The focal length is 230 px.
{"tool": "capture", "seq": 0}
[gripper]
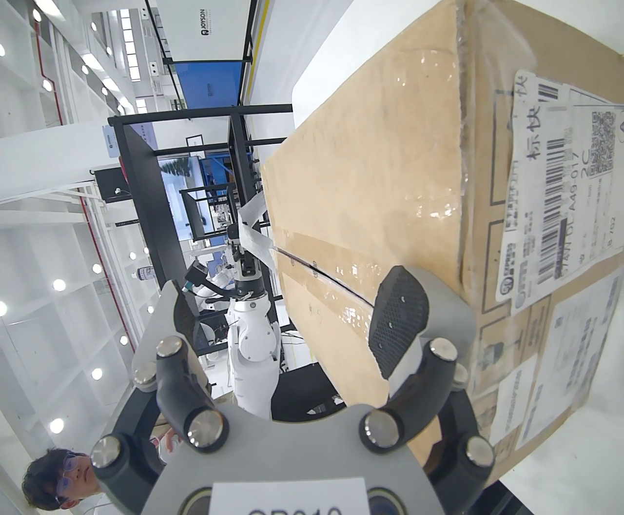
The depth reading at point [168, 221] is 93.7cm.
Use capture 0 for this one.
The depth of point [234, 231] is 50.9cm.
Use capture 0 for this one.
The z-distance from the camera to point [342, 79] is 37.7cm.
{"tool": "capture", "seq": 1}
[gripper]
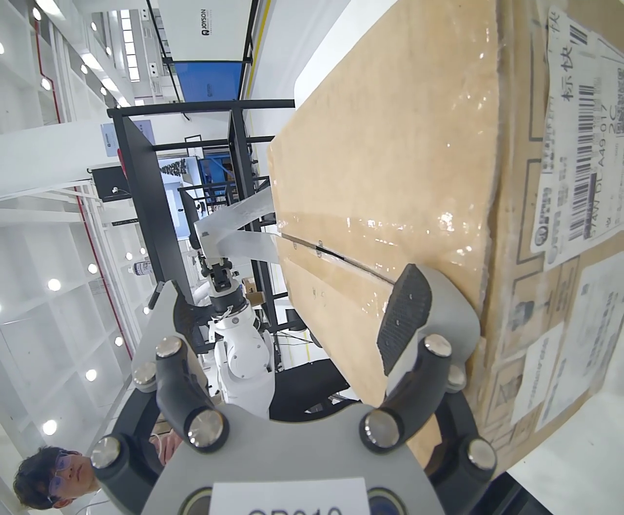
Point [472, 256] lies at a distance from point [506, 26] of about 7.9cm.
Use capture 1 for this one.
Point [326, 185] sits 15.9cm from the camera.
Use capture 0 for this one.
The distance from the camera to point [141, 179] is 74.6cm.
